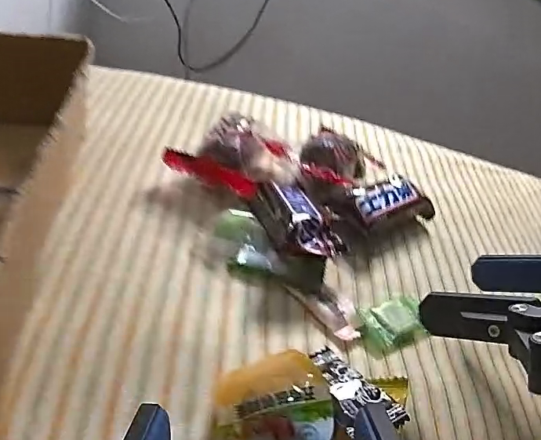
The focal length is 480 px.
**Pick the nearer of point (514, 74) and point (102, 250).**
point (102, 250)

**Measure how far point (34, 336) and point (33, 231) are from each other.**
1.6 inches

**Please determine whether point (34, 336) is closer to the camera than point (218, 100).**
yes

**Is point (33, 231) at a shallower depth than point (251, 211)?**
yes

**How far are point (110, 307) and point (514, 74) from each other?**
28.8 inches

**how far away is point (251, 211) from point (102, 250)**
3.3 inches

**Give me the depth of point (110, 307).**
7.5 inches

